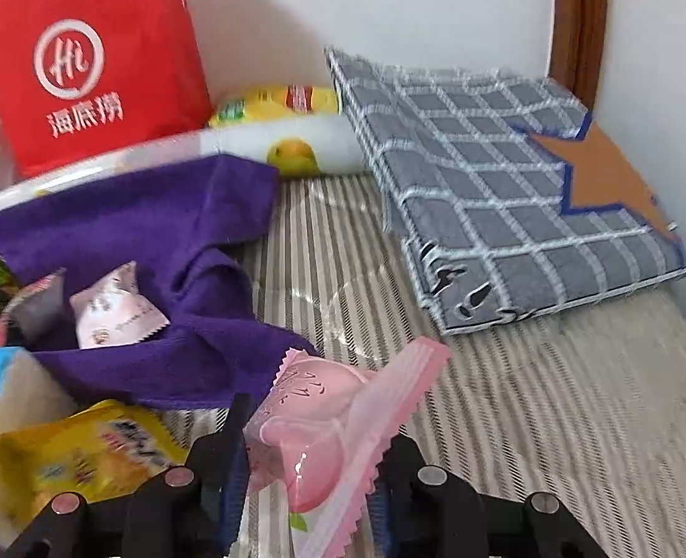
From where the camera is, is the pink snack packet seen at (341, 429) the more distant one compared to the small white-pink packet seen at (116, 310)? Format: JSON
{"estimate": false}
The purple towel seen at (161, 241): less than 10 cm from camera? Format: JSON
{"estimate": false}
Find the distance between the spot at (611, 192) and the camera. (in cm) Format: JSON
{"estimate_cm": 25.7}
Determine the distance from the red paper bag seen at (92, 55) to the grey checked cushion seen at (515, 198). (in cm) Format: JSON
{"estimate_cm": 38.4}
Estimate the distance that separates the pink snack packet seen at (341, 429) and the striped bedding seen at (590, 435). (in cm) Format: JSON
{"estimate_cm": 14.2}
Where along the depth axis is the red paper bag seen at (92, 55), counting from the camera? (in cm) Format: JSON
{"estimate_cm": 25.8}
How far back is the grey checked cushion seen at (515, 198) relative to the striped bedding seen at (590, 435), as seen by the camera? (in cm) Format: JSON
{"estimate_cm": 9.6}
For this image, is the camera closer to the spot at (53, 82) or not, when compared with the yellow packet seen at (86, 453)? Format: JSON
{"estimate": false}
